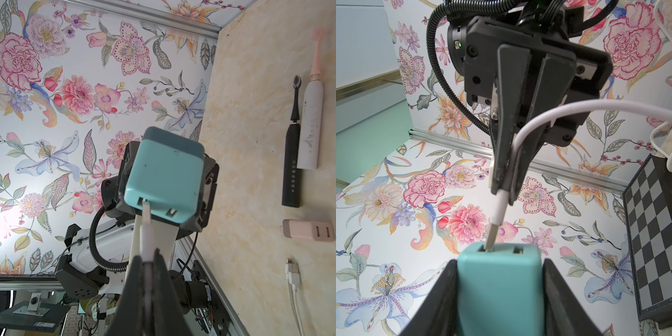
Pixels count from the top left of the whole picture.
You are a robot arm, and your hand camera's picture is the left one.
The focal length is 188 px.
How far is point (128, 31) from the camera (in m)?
0.681
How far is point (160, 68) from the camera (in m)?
0.724
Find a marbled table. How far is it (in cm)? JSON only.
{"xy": [262, 87], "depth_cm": 42.6}
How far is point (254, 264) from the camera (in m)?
0.404
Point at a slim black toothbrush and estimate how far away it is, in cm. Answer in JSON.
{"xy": [292, 162], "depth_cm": 32.0}
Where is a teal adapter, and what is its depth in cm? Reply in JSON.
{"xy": [164, 175], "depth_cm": 9.9}
